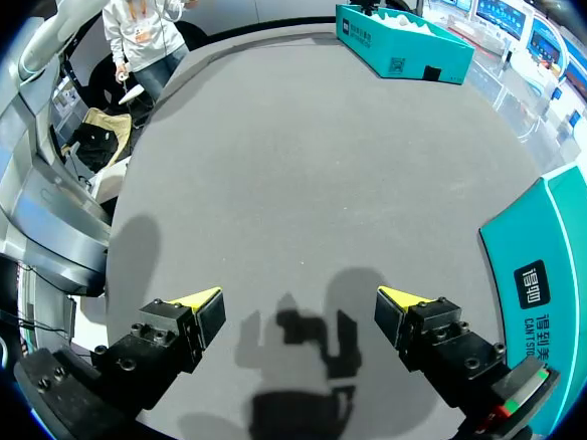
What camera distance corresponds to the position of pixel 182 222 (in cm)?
28.6

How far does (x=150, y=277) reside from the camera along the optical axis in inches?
10.00

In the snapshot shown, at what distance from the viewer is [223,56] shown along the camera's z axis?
1.819ft

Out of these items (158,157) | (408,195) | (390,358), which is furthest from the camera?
(158,157)

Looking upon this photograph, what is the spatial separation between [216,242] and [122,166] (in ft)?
2.753

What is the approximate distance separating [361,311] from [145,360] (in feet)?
0.705

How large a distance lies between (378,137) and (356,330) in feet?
0.943

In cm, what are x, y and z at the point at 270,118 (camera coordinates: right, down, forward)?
(-4.2, -18.6, 35.7)

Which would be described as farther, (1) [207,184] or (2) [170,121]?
(2) [170,121]

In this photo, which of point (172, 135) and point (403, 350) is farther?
point (172, 135)

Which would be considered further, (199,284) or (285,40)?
(285,40)

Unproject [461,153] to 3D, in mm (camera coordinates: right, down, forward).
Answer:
(304, -120, 283)

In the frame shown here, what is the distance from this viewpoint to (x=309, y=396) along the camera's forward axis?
6.91 inches

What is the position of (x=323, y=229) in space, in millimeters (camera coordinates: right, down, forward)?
(36, 12, 258)

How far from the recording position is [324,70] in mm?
424

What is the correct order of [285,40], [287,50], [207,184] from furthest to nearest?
1. [285,40]
2. [287,50]
3. [207,184]

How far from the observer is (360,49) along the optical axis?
0.431 m

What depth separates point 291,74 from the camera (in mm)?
426

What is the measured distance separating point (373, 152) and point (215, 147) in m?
0.265

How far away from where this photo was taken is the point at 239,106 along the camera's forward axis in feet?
1.269

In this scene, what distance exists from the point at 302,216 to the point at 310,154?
0.104 metres

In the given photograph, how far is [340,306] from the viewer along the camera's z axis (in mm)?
217

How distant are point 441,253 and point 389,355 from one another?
0.142 metres
